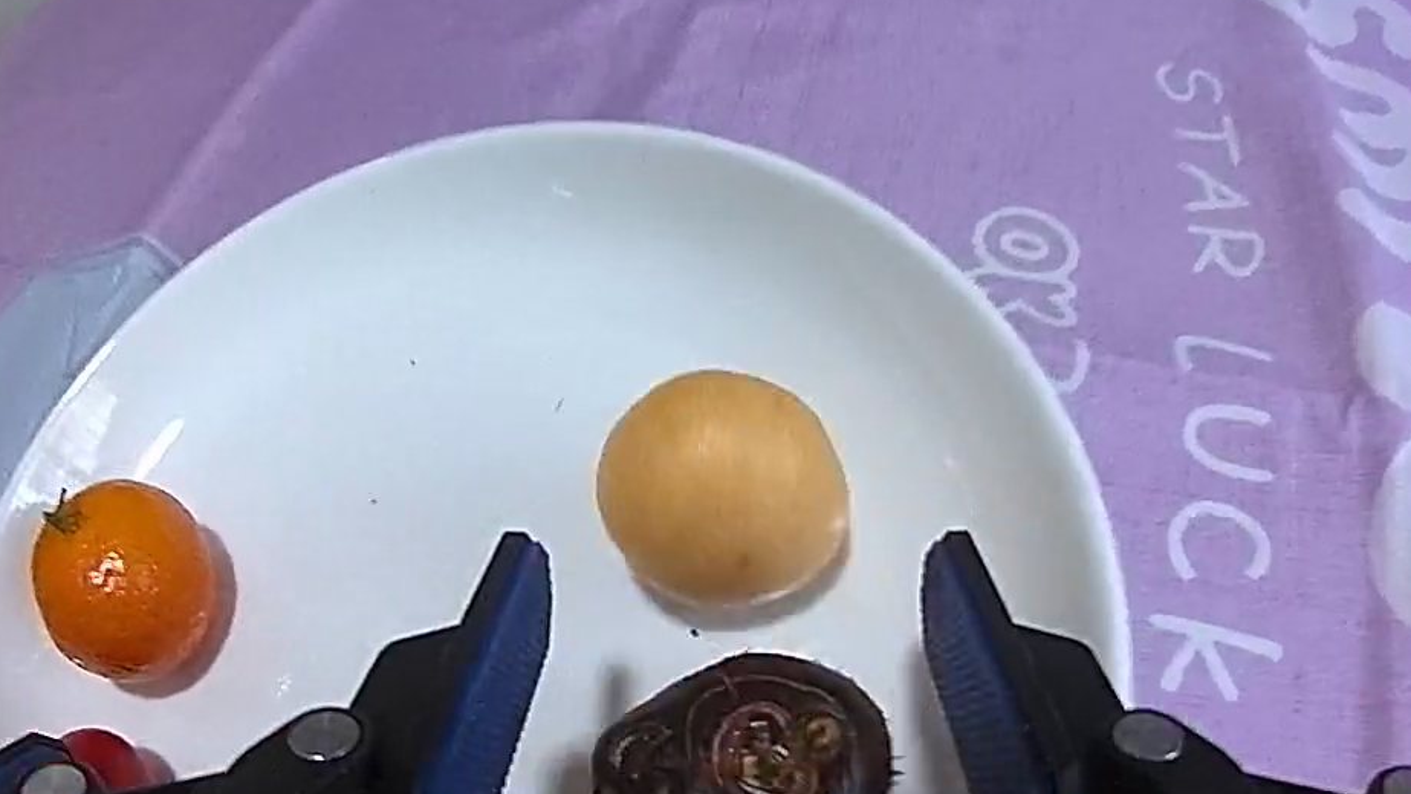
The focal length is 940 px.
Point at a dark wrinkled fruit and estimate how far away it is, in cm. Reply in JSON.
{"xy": [740, 758], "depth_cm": 13.5}
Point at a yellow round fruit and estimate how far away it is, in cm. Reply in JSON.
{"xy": [722, 485], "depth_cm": 15.7}
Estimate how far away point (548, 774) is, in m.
0.160
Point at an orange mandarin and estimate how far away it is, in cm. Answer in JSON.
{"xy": [121, 577], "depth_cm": 16.3}
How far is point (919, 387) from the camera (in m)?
0.177
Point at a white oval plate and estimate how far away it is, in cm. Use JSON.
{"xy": [442, 268], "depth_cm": 23.2}
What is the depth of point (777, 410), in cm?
16.5
